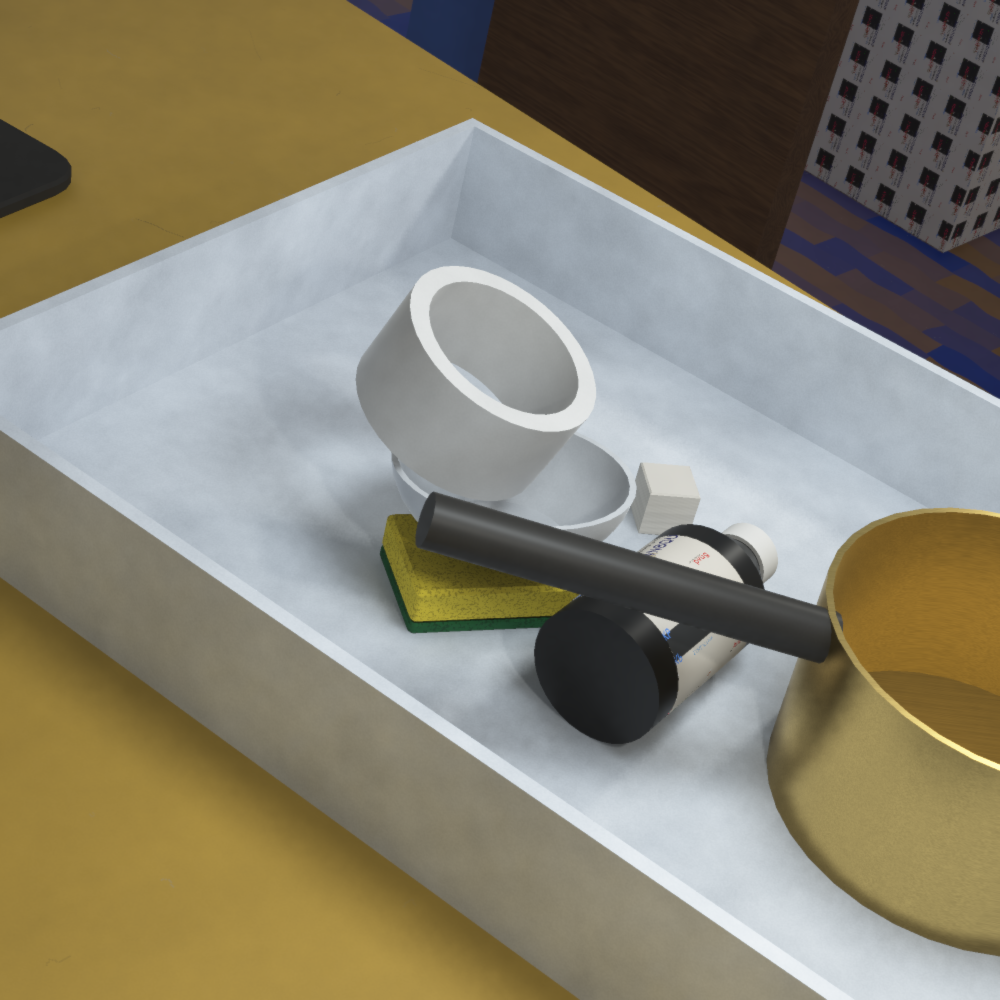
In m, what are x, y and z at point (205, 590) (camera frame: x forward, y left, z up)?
(0.785, 0.114, -0.035)

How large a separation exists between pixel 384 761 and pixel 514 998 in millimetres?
99

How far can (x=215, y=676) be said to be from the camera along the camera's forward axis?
80.2cm

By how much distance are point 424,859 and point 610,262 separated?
437mm

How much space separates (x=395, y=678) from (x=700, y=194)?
5.408 feet

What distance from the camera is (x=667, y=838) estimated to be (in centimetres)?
81.8

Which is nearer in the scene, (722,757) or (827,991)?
(827,991)

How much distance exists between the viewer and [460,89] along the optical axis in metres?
1.328

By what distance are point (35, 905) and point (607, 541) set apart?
0.346m

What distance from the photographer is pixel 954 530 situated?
0.880 meters

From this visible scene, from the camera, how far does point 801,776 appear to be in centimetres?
82.2

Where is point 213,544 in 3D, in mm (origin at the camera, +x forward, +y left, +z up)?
(907, 128, -20)

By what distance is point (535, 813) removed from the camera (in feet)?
2.367

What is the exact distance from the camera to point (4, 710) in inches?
31.68

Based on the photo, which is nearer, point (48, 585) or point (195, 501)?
point (48, 585)

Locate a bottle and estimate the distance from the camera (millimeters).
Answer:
(639, 653), 819 millimeters

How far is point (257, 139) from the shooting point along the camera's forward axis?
47.99 inches
